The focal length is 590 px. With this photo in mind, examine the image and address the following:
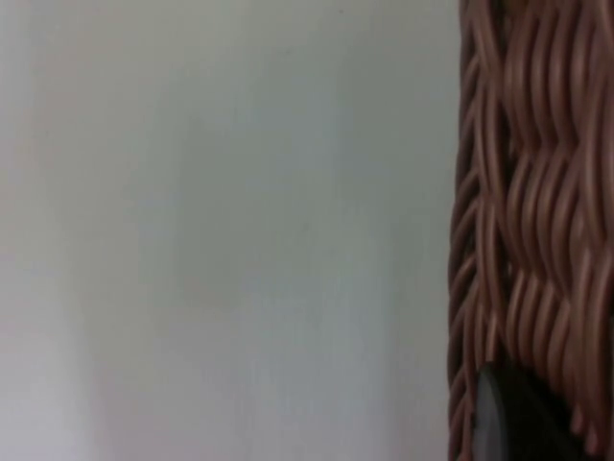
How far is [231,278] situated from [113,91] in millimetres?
76

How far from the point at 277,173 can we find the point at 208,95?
38 millimetres

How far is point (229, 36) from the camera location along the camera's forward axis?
0.702 feet

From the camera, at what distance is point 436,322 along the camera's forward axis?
27.1 cm

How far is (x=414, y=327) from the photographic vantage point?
26.6 centimetres

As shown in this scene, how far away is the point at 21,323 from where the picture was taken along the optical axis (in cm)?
18.6

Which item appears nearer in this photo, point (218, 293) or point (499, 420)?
point (499, 420)

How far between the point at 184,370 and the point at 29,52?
116 mm

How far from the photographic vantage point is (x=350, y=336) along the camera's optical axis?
24.8 cm

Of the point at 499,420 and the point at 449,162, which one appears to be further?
the point at 449,162

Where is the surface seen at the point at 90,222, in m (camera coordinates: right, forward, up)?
(-0.072, 0.194, 0.006)

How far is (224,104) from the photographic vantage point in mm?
215

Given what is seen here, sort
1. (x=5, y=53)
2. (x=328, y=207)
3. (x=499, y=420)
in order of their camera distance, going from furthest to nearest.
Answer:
(x=328, y=207)
(x=5, y=53)
(x=499, y=420)

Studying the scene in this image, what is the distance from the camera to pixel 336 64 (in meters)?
0.238

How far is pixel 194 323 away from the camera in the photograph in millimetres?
213

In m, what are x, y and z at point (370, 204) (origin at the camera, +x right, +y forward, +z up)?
(0.026, 0.250, 0.016)

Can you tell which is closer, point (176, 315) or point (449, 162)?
point (176, 315)

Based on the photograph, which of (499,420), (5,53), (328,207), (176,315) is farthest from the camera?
(328,207)

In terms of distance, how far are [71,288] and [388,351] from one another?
0.134 meters

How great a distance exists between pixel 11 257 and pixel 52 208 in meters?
0.019

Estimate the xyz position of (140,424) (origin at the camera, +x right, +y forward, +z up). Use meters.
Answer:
(-0.059, 0.205, -0.064)

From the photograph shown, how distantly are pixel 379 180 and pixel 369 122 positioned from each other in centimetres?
2.4

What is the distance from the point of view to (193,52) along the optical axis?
0.208 m
